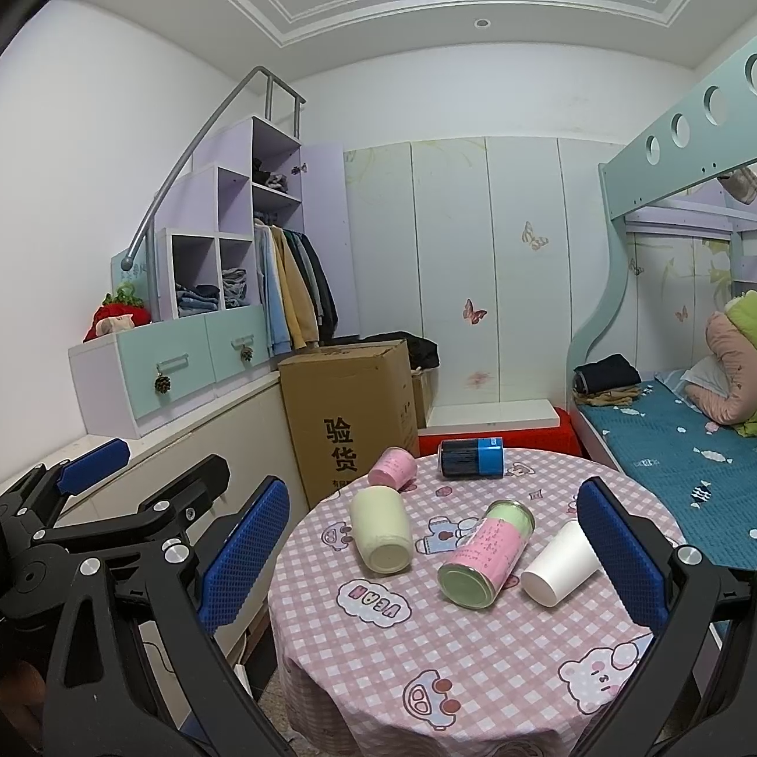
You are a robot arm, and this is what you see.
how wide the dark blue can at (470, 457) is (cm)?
7.0 centimeters
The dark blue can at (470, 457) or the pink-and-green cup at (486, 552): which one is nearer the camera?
the pink-and-green cup
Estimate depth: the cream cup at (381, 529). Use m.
0.393 meters
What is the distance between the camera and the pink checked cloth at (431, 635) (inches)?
11.8 inches
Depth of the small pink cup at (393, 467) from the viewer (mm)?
576 millimeters
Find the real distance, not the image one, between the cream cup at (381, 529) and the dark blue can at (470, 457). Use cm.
23.7 centimeters
